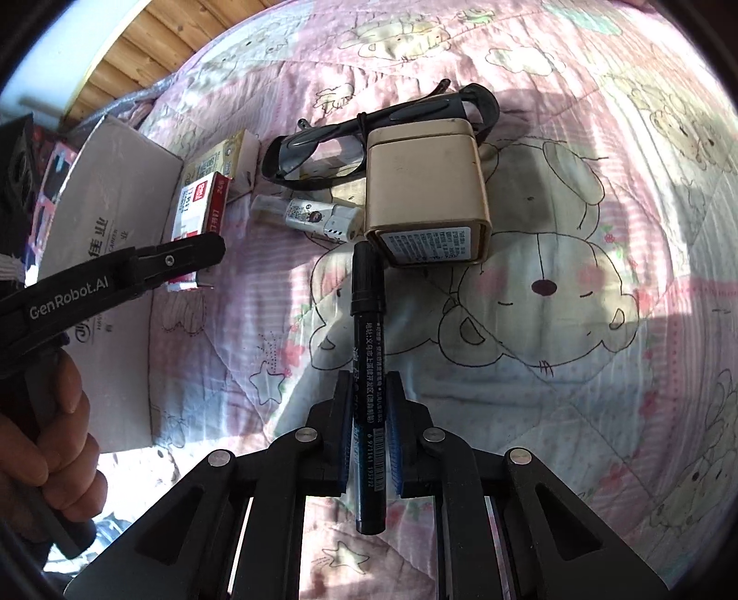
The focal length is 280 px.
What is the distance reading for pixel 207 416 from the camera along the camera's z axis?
171mm

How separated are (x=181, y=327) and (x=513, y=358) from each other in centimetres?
23.0

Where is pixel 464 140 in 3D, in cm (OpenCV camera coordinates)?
(4.0, -6.6, 9.5)

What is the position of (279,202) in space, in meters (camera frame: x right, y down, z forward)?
(-0.057, -0.067, 0.173)

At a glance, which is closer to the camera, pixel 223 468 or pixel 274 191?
pixel 223 468

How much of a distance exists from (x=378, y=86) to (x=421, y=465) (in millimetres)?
232

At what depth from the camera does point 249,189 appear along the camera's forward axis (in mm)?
182

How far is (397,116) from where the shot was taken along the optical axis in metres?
0.130

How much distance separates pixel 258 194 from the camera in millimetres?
185

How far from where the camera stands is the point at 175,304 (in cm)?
20.0

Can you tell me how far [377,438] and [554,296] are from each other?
4.01 inches

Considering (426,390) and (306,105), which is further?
(306,105)

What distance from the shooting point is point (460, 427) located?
0.119m

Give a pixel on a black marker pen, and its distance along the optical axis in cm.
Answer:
(366, 314), 11.5 cm

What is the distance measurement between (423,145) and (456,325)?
0.080 m

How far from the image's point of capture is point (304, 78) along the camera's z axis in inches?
7.85

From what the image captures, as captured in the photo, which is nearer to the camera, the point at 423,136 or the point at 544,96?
the point at 423,136

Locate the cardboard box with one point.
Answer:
[115, 198]

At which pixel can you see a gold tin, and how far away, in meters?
[425,184], 0.097 meters

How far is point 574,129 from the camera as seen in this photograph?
0.380 ft
